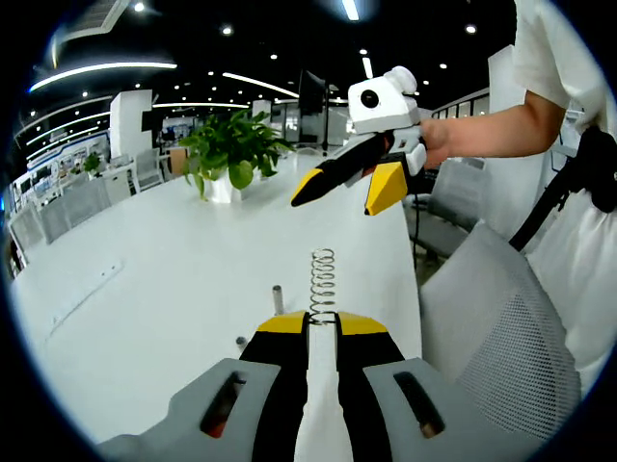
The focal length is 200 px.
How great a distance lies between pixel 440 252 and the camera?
3.441ft

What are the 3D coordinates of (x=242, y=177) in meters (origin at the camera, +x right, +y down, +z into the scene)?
(-0.217, -0.140, 0.560)

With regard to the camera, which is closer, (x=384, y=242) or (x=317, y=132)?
(x=384, y=242)

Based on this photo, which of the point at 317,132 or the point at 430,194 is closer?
the point at 430,194

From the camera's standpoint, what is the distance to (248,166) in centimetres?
55.4

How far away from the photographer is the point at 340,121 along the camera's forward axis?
5.470 m

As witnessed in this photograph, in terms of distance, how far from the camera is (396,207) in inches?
27.57

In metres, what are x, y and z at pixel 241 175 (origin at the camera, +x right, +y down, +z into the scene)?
(-0.218, -0.145, 0.555)

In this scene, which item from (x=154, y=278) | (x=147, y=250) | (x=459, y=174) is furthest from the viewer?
(x=459, y=174)

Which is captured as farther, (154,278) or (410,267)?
(410,267)

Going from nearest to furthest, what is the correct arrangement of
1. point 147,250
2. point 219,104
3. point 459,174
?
point 147,250
point 459,174
point 219,104

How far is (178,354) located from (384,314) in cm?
29.7

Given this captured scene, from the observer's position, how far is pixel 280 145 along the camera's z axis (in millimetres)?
604

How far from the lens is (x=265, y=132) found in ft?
1.878

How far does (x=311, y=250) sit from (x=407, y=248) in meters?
0.226

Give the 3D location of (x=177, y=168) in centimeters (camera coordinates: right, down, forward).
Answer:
(-305.9, -124.9, 363.1)

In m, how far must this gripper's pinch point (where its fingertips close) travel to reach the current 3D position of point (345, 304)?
0.195

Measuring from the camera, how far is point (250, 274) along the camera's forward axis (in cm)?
34.0

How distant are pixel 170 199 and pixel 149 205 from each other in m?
0.093

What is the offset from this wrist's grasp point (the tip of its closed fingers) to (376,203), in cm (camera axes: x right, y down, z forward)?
(4.0, -7.5, 2.9)

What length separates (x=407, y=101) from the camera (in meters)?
0.176

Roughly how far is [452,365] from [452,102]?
6400mm

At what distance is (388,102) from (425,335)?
0.322 metres

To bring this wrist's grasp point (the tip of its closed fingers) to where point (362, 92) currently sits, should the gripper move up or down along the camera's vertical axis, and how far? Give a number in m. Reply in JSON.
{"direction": "up", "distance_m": 0.207}

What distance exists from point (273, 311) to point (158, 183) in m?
3.098

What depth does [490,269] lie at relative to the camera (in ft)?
0.631

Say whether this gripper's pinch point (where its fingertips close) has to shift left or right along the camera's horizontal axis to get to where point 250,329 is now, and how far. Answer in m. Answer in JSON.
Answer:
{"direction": "left", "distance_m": 0.093}
